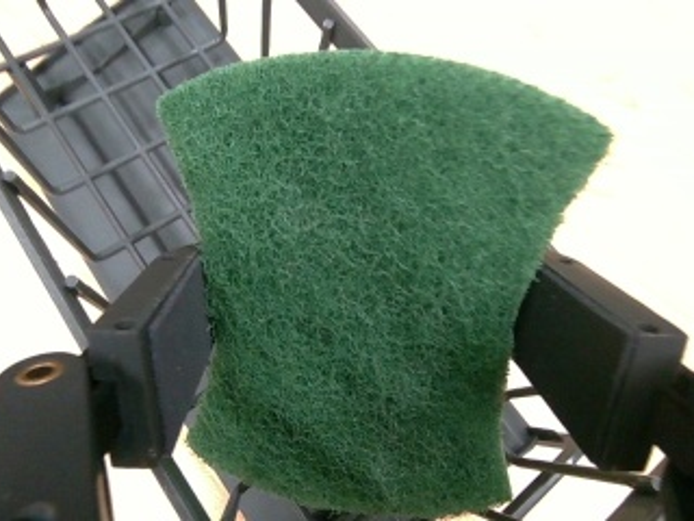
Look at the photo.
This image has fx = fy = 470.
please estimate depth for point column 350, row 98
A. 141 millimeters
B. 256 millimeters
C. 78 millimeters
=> C. 78 millimeters
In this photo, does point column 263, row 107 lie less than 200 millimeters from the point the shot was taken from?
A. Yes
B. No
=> A. Yes
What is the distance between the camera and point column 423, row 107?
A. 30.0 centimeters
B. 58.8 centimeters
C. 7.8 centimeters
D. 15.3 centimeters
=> C. 7.8 centimeters
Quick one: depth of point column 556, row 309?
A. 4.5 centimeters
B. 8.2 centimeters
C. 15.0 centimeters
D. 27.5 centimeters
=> B. 8.2 centimeters
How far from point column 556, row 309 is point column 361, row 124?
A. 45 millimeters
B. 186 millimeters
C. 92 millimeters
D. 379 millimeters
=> A. 45 millimeters
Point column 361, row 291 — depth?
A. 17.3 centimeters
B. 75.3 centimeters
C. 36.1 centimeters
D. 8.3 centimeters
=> D. 8.3 centimeters
